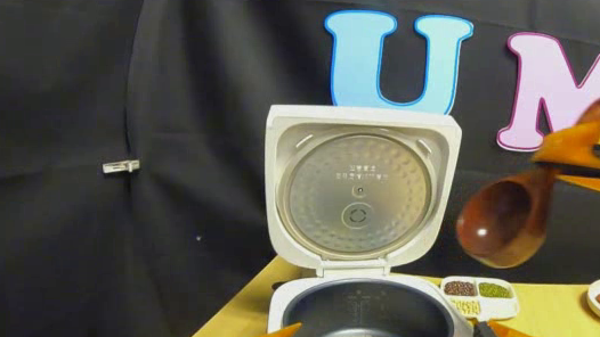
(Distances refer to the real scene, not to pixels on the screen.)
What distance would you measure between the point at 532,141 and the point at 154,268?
1060mm

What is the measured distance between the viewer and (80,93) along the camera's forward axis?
745 millimetres

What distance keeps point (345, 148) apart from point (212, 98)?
54.4 cm

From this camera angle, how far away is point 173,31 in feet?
2.816

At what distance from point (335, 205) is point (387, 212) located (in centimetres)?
6.9

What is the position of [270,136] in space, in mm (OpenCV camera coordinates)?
(-33, -41, 408)

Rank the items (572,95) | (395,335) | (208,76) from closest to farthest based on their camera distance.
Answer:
1. (395,335)
2. (572,95)
3. (208,76)

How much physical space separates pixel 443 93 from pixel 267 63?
0.405 metres

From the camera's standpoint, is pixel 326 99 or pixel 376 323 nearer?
pixel 376 323

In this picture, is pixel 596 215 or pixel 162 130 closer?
pixel 596 215

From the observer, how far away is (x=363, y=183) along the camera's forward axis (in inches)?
17.52

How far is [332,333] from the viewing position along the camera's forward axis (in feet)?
1.561

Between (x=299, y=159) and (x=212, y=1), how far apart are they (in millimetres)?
647

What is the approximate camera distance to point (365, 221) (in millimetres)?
471

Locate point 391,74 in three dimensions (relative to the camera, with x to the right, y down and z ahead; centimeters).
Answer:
(19.1, -23.1, 74.2)

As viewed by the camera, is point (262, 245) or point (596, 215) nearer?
point (596, 215)

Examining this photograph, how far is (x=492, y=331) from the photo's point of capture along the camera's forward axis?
4.68 inches

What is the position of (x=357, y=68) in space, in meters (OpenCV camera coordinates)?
(0.118, -0.246, 0.759)

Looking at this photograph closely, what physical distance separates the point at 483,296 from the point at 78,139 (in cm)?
97.3

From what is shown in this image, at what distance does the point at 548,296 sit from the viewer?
59.1cm

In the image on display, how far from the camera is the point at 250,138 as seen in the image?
33.79 inches

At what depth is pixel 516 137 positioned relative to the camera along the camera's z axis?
0.691m

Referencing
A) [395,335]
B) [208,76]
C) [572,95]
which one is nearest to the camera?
[395,335]
